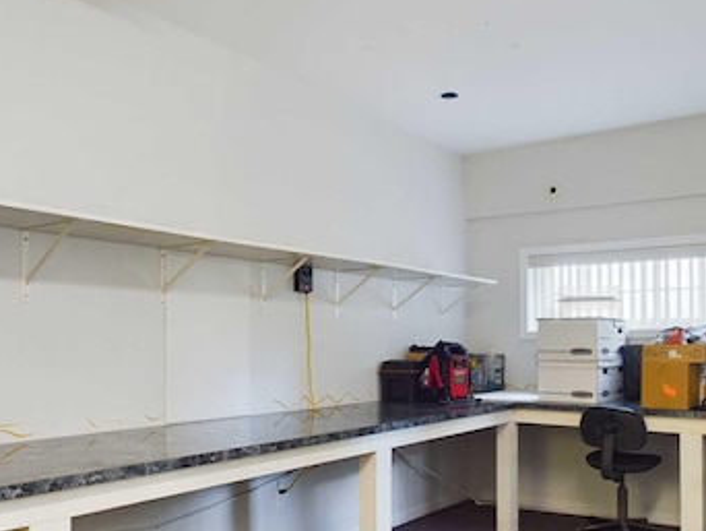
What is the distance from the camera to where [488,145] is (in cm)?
518

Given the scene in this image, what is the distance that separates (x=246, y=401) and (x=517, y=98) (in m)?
2.27

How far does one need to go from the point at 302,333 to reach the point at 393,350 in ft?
2.72

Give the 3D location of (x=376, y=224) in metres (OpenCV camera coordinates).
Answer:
(0.16, -0.25, 4.55)

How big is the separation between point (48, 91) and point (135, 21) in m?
0.54

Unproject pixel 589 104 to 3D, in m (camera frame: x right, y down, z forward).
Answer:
(1.39, -0.93, 4.28)

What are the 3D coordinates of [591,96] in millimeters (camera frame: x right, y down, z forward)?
(1355, -950, 4140)

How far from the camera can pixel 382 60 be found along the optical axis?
379cm

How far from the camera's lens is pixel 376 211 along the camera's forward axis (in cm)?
457

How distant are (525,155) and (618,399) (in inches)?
73.7

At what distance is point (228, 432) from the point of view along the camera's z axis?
295cm

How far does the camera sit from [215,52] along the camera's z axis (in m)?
3.65

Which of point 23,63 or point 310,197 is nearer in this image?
point 23,63

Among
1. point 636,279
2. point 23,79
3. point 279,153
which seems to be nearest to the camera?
point 23,79

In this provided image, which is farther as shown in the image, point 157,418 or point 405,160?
point 405,160

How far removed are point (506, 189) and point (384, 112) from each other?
1.17 meters

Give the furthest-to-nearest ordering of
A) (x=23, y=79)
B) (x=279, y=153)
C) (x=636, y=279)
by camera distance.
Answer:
1. (x=636, y=279)
2. (x=279, y=153)
3. (x=23, y=79)

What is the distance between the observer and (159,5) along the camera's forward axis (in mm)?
3286

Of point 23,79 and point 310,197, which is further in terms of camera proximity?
point 310,197

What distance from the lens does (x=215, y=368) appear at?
3489mm

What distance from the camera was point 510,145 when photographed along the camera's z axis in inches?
204

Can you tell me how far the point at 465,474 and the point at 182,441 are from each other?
2.90 meters

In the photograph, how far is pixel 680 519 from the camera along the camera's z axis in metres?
3.92
